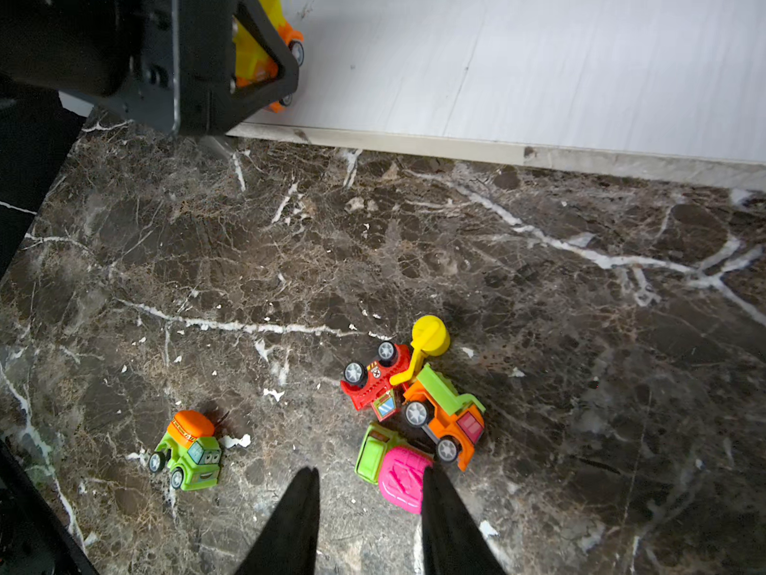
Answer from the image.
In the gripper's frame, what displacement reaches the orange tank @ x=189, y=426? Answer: 12.9 centimetres left; 9.7 centimetres down; 10.7 centimetres forward.
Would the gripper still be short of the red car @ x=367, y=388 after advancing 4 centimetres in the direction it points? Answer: Yes.
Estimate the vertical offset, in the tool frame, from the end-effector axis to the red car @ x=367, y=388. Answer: 4.2 centimetres down.
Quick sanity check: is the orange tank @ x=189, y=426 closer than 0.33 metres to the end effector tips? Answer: Yes.
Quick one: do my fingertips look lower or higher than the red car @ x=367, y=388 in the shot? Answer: Lower.
